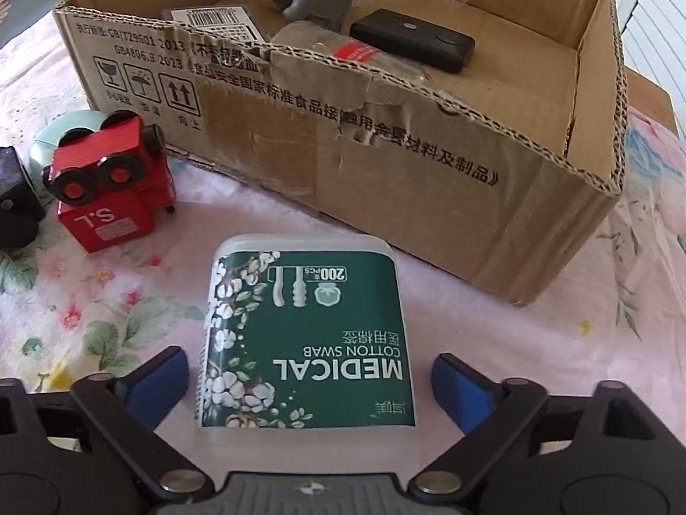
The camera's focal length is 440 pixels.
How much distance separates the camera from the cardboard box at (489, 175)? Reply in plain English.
About 118 millimeters from the camera.
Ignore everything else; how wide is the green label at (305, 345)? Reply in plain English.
roughly 57 millimeters
